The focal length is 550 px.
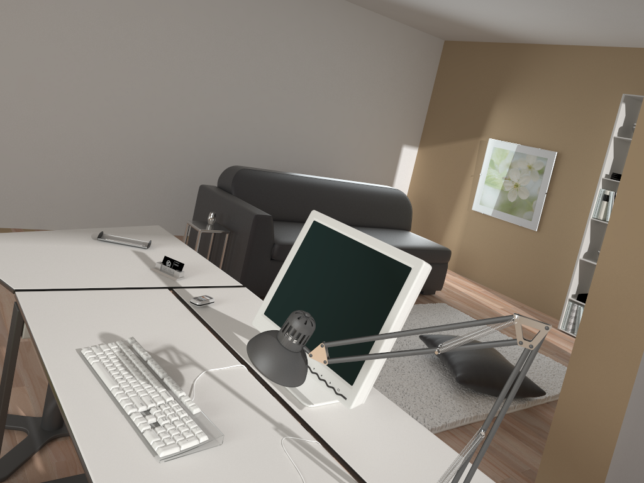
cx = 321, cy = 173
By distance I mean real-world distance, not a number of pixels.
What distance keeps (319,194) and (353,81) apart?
172cm

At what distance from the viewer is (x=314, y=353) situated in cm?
110

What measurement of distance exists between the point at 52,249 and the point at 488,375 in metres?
2.42

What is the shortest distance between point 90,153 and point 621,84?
4.75m

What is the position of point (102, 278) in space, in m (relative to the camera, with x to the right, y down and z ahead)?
(-0.76, 0.37, 1.91)

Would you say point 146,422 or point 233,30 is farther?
point 233,30

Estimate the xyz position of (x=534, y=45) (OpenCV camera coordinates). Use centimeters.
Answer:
(224, -134, 582)

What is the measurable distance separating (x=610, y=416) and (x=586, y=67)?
13.2 feet

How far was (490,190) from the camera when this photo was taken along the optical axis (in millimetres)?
6016

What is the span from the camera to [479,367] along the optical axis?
3.20 m

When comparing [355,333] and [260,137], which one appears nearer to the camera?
[355,333]

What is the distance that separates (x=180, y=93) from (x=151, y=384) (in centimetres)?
396

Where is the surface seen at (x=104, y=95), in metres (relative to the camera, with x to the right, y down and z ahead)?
(-1.80, -0.64, 4.58)

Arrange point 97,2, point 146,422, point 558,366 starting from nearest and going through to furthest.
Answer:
point 146,422, point 558,366, point 97,2

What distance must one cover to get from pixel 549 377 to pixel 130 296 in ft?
9.94

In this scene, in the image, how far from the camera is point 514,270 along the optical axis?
225 inches

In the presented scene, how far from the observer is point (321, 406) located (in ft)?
4.59

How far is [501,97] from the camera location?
6072 mm

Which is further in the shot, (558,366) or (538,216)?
(538,216)

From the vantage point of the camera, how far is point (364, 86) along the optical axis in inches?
244

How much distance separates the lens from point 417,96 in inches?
265

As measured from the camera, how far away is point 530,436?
9.60ft

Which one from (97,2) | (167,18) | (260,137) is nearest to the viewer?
(97,2)
